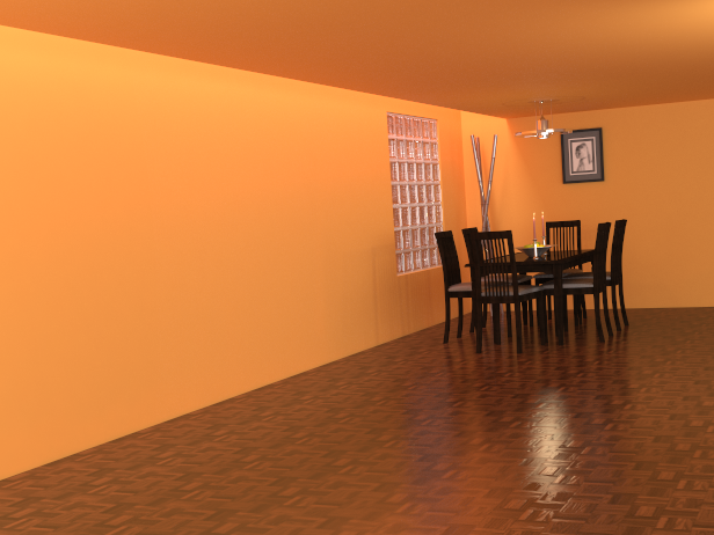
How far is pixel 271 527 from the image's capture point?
326cm

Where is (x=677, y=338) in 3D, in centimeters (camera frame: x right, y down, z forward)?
(214, 48, 676)

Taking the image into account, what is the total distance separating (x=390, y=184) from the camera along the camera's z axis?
25.6 ft

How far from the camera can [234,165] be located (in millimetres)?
5846

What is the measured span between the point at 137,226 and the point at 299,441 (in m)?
1.37

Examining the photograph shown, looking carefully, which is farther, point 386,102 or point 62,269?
point 386,102

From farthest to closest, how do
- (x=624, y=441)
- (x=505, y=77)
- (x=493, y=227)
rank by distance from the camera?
(x=493, y=227) > (x=505, y=77) > (x=624, y=441)

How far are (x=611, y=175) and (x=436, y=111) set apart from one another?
5.24 ft

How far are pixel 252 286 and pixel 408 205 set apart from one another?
2508 millimetres

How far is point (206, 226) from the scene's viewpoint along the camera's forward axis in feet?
18.3

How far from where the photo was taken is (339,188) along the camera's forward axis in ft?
23.0

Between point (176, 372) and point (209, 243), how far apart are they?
743 millimetres

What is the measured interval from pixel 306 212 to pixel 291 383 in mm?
1172

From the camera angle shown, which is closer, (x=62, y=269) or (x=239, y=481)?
(x=239, y=481)

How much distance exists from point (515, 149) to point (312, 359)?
11.3ft

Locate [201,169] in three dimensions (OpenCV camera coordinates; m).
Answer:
(-0.83, -0.52, 5.54)

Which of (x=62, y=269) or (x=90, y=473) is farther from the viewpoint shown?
(x=62, y=269)

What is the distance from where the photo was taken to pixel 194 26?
394 cm

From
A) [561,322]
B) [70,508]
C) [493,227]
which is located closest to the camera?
[70,508]

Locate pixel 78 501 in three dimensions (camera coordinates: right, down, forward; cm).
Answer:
(-101, 85, 375)

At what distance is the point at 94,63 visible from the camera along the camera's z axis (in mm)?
4809

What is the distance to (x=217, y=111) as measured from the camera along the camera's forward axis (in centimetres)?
571

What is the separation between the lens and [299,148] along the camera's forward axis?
654cm
